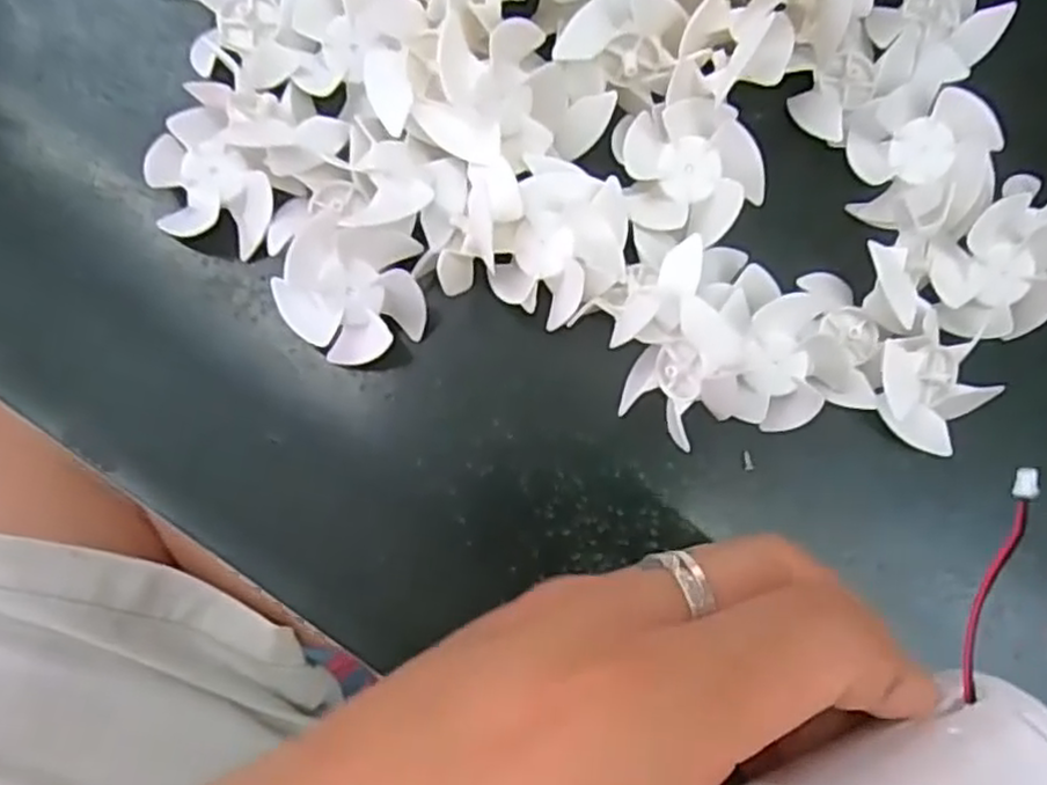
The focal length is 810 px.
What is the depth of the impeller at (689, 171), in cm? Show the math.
Edge pixels: (705, 97), (705, 245)
Real span ≈ 4.3 cm
Span in the image = 245 − 97 = 148 px
Distance = focal length × real span ÷ span in the image = 810 × 4.3 ÷ 148 = 23.5 cm
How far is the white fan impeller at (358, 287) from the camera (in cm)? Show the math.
Edge pixels: (272, 289), (422, 290)
Real span ≈ 4.3 cm
Span in the image = √((422 − 272)² + (290 − 289)²) = 150 px
Distance = focal length × real span ÷ span in the image = 810 × 4.3 ÷ 150 = 23.2 cm
